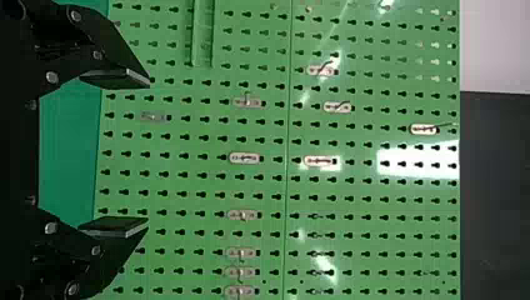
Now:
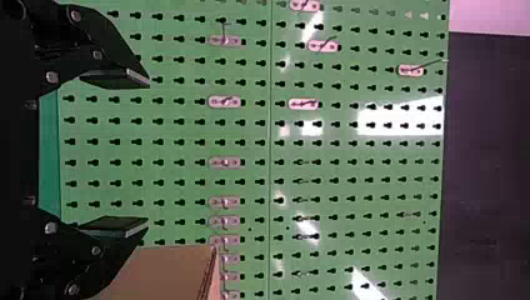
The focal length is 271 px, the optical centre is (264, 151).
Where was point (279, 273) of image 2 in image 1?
out of view
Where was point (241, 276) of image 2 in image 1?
out of view
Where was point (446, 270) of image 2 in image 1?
out of view
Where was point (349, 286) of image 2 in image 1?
out of view
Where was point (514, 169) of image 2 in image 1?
out of view
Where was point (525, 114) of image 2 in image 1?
out of view
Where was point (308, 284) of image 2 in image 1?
out of view
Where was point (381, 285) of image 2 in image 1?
out of view
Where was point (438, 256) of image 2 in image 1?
out of view
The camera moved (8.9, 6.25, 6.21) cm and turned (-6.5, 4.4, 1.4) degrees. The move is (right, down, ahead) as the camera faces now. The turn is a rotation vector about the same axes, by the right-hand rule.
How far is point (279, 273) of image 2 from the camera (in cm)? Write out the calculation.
Match in image 1: out of view, so can't triangulate
Depth by eye ≈ 75.8 cm
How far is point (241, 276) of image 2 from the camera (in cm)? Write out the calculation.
Match in image 1: out of view, so can't triangulate
Depth by eye ≈ 74.3 cm
